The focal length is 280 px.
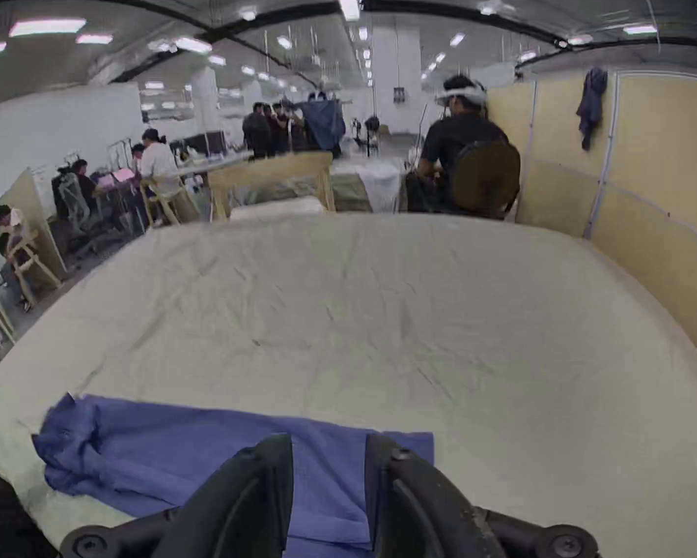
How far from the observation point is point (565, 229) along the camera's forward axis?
1.466 meters

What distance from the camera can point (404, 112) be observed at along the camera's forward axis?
546.2cm

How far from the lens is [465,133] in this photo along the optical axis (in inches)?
48.89

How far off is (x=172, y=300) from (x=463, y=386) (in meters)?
0.624

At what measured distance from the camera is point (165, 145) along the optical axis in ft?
8.720

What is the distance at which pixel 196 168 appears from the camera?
146.3cm

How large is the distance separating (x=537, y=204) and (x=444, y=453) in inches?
87.09

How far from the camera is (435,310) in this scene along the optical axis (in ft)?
1.643

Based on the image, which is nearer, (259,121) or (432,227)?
(432,227)

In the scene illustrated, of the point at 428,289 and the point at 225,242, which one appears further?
the point at 225,242

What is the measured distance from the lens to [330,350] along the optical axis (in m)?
0.422

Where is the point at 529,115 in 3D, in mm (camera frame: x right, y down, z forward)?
(1494, -1406, 1776)

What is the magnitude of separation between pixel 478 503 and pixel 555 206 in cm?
204.1

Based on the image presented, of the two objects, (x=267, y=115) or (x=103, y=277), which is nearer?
(x=103, y=277)

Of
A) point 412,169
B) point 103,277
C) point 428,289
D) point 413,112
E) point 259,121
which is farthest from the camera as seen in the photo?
point 413,112

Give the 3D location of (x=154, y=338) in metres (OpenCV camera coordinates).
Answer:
(-0.384, 0.107, 0.455)

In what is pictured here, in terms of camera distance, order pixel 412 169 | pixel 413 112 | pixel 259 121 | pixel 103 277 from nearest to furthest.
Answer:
pixel 103 277 < pixel 412 169 < pixel 259 121 < pixel 413 112

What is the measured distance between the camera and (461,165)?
126.0 cm

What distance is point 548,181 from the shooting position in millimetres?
1639

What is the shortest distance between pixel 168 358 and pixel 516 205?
2518 mm

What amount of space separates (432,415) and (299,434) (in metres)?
0.167

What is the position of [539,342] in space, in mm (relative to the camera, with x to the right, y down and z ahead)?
(337, 99, 409)

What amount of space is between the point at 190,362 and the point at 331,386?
24.6cm
